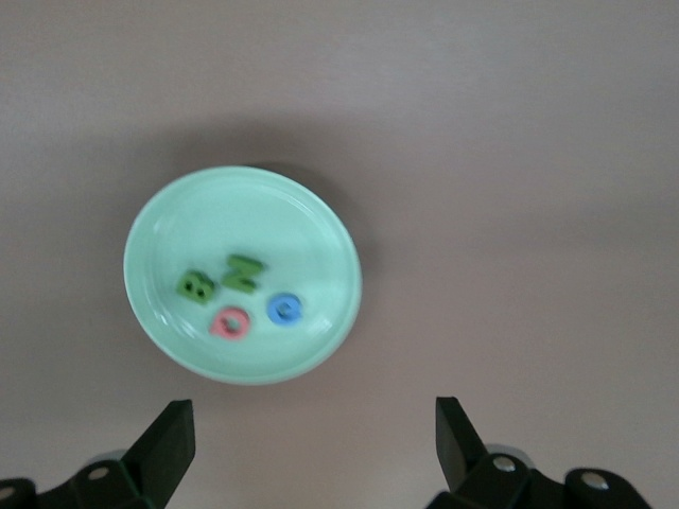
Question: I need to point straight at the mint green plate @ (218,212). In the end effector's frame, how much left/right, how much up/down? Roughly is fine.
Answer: Left by 0.09 m, up by 0.07 m

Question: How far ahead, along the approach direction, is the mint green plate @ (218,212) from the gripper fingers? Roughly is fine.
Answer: 0.20 m

